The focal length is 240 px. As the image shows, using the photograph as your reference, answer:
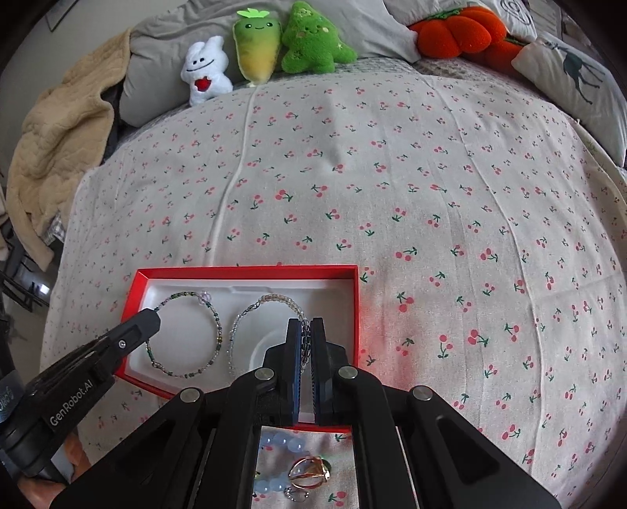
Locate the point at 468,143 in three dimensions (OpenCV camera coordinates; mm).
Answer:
(211, -159, 233)

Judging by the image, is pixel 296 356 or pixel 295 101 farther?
pixel 295 101

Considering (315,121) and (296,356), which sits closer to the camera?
(296,356)

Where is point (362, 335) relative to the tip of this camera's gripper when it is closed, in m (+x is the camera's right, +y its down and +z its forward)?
(0.040, 0.016, 0.040)

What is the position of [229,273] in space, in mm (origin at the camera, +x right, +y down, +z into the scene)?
(-53, 7, 160)

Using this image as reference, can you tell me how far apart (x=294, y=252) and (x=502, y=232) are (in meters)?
0.201

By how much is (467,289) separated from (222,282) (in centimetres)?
19.0

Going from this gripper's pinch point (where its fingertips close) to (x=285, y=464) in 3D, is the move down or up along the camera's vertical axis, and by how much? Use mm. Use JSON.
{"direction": "down", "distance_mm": 109}

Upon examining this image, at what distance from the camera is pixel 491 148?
223 mm

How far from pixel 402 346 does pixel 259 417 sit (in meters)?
0.125

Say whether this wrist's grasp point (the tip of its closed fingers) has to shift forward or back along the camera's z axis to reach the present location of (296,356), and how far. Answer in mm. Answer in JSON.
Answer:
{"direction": "back", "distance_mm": 39}

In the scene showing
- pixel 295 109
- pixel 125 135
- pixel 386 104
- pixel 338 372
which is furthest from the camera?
pixel 125 135

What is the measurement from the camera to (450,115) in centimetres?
24.6

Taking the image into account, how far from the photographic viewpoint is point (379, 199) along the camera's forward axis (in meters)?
0.211

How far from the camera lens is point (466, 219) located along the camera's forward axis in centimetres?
18.5

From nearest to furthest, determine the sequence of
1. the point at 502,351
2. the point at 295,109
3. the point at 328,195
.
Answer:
the point at 502,351 < the point at 328,195 < the point at 295,109

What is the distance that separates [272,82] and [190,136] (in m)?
0.258

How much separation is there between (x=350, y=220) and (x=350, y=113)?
0.173 metres

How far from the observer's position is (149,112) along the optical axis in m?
0.530

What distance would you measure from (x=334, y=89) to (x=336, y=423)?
1.256 feet

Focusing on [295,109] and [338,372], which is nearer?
[338,372]

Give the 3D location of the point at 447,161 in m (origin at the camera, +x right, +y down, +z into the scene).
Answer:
(0.167, -0.122, 0.231)

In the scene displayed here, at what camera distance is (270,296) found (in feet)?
0.518

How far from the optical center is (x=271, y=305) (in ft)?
0.513

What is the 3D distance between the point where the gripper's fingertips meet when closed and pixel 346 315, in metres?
0.025

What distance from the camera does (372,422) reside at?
2.13 inches

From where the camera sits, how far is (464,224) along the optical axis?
0.184 metres
